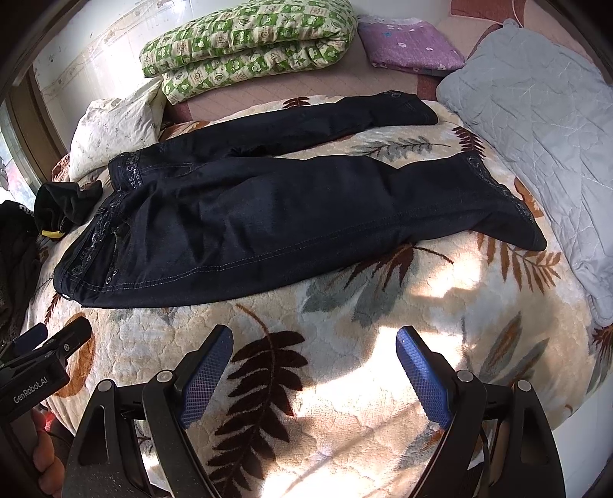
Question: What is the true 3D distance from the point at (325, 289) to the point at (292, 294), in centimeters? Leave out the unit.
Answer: 2.7

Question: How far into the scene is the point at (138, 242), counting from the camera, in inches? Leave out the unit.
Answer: 8.9

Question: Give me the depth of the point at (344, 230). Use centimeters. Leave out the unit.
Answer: 20.5

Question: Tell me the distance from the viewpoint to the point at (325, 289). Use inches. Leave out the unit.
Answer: 7.5

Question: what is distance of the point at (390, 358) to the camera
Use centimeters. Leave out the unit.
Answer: 14.9

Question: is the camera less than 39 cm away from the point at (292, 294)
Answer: yes

